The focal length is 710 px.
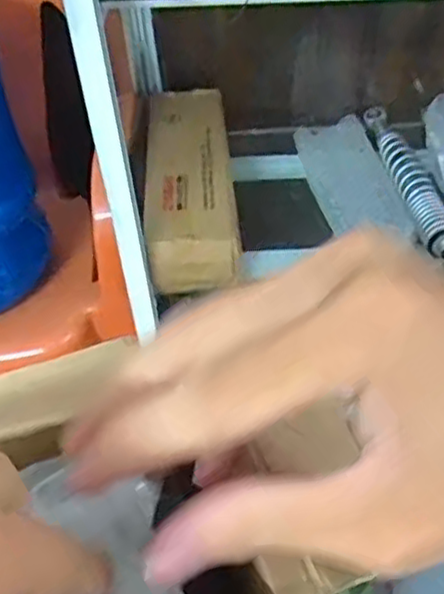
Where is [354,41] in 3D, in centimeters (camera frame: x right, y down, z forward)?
(19.6, -37.6, 104.1)

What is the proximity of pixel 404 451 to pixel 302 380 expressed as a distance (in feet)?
0.10

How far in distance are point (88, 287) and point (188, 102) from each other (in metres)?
0.29

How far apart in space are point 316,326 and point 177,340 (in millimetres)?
50

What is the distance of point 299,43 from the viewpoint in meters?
1.05

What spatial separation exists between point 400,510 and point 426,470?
0.037ft

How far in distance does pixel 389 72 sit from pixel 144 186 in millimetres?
473

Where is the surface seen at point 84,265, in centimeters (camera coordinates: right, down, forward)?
(-16.8, -3.8, 88.5)

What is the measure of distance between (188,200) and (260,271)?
5.21 inches

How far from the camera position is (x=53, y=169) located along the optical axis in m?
1.03

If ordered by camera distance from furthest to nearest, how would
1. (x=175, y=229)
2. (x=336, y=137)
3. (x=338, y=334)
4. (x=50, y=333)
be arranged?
(x=336, y=137) > (x=50, y=333) > (x=175, y=229) > (x=338, y=334)

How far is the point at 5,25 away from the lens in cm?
94.3

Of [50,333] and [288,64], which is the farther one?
[288,64]

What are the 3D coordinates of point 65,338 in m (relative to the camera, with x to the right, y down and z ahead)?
(-0.195, 0.052, 0.902)

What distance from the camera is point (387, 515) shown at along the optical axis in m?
0.16

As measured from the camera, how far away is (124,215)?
29.10 inches

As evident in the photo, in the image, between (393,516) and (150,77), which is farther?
(150,77)

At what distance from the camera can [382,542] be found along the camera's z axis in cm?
16.3

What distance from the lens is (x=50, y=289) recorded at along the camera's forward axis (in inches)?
35.27

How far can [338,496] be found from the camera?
169mm

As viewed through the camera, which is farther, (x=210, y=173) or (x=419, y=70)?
(x=419, y=70)

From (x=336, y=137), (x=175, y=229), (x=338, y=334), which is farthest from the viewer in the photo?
(x=336, y=137)

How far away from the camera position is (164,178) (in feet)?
2.85
